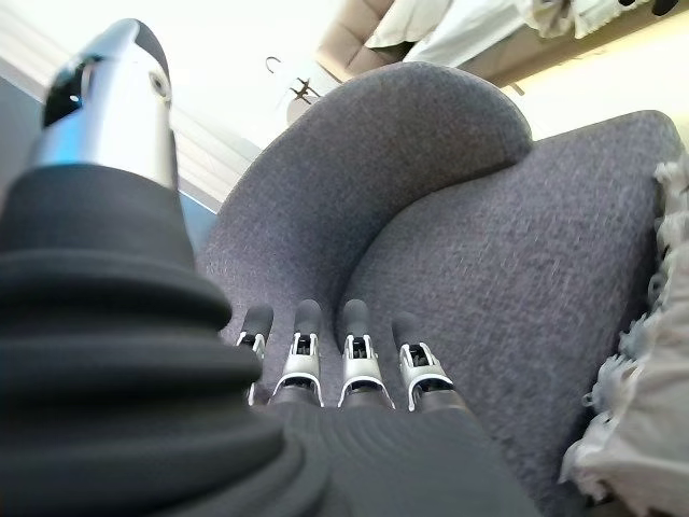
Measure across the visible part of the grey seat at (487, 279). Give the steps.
True span ≈ 82.0 cm
Endpoints: (228, 201), (629, 322)
Span in pixels = √((629 - 228)² + (322 - 201)²) = 419 px
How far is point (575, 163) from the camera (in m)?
0.502
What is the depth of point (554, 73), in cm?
119.1
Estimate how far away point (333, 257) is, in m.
0.901
